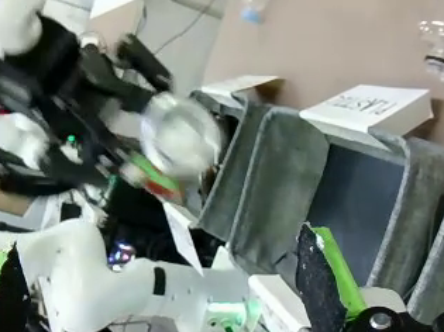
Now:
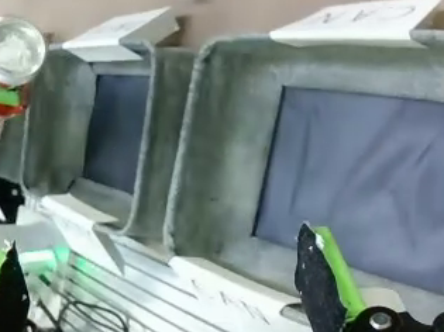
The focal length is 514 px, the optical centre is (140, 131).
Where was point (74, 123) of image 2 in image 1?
[297, 191]
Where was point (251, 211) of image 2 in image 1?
out of view
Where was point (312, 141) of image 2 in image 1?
out of view
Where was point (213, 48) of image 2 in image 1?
out of view
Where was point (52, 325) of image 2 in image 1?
out of view
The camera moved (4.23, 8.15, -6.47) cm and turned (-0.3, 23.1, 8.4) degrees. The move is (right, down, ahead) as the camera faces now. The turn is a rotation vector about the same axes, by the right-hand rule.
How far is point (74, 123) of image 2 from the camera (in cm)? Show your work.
Same point in image 1: (297, 191)
Lens distortion: too large to triangulate
Depth ~ 79.2 cm
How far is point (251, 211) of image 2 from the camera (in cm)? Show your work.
Same point in image 1: out of view, so can't triangulate
Depth ~ 51.5 cm
